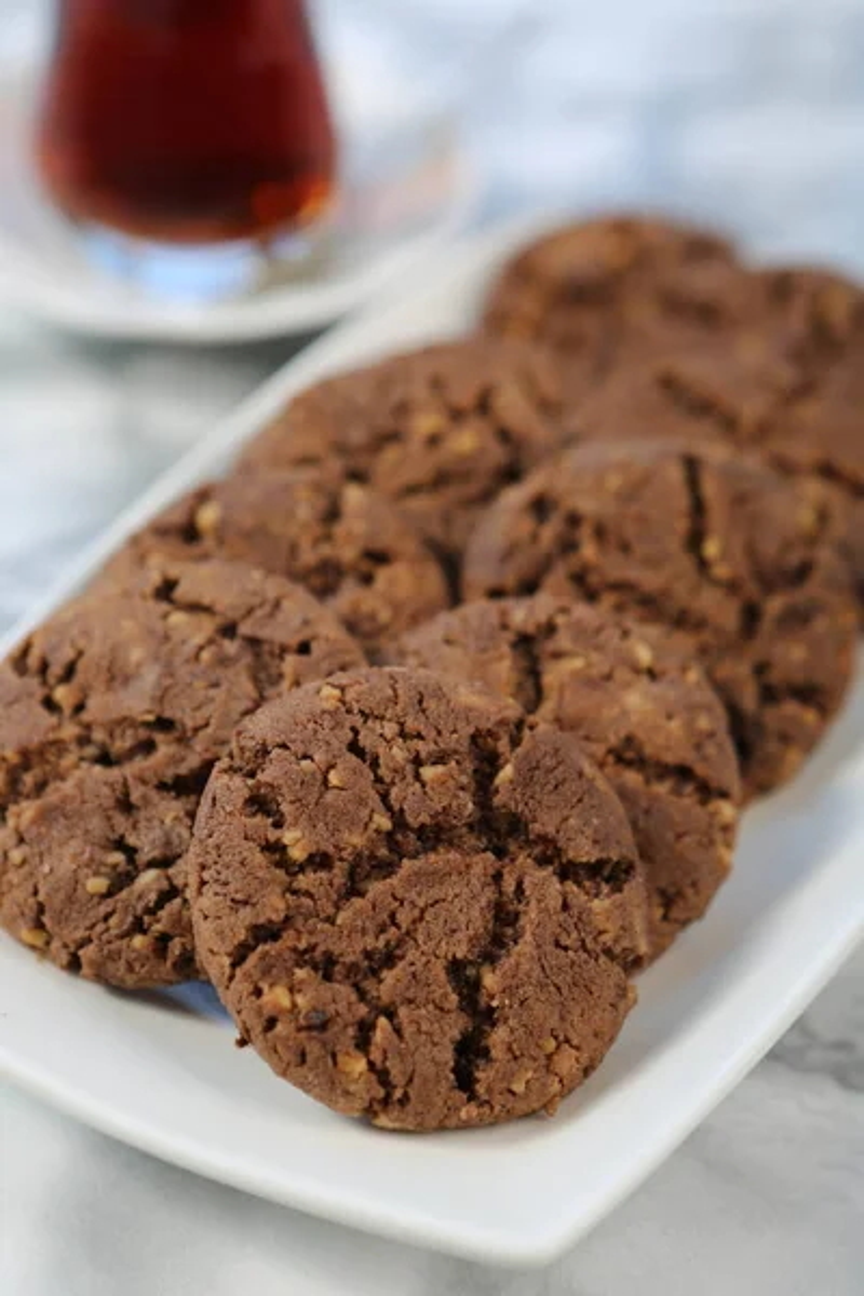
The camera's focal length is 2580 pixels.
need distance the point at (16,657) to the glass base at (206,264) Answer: Approx. 14.6 centimetres
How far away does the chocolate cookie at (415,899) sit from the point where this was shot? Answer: Approx. 33.6 centimetres
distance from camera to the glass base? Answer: Approx. 49.1 centimetres
